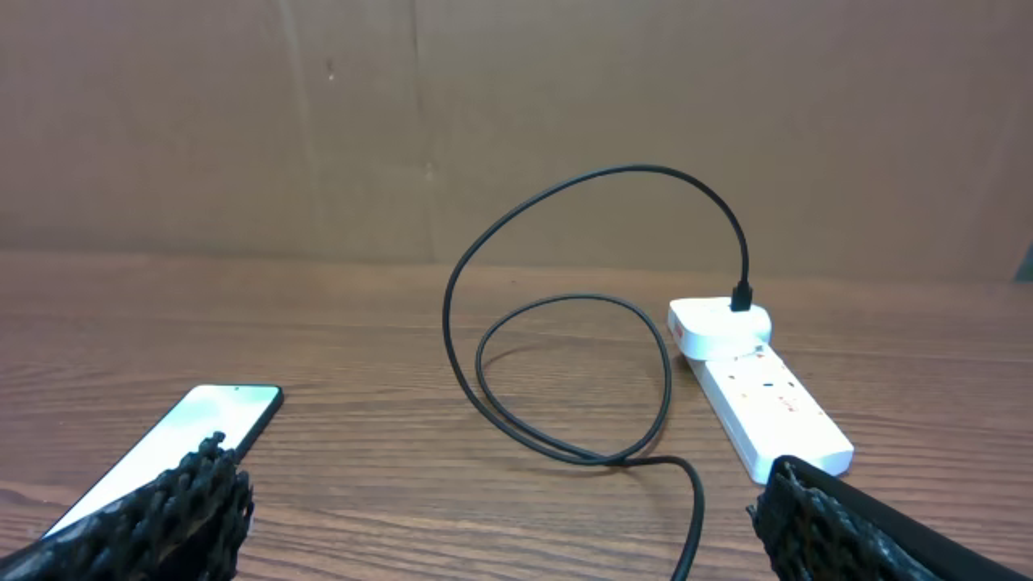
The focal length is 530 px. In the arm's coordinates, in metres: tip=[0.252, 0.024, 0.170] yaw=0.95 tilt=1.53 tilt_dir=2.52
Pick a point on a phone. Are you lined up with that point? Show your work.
Phone: at (178, 439)
Where the gripper would land, going straight down: below the image
Error right in the image ≈ -0.234 m
Error up in the image ≈ 0.202 m
Image right, in the arm's axes = (cos(yaw), sin(yaw)) = (cos(0.95), sin(0.95)) = (0.582, 0.813)
Image up, in the arm's axes = (-sin(yaw), cos(yaw)) = (-0.813, 0.582)
Move = error right × image right + error up × image up = -0.234 × (0.582, 0.813) + 0.202 × (-0.813, 0.582) = (-0.300, -0.073) m
Target = tip + move = (0.252, 0.024) + (-0.300, -0.073) = (-0.048, -0.049) m
Distance to move = √((-0.300)² + (-0.073)²) = 0.309 m
Lined up (within 0.02 m)? 0.309 ≥ 0.02, so no
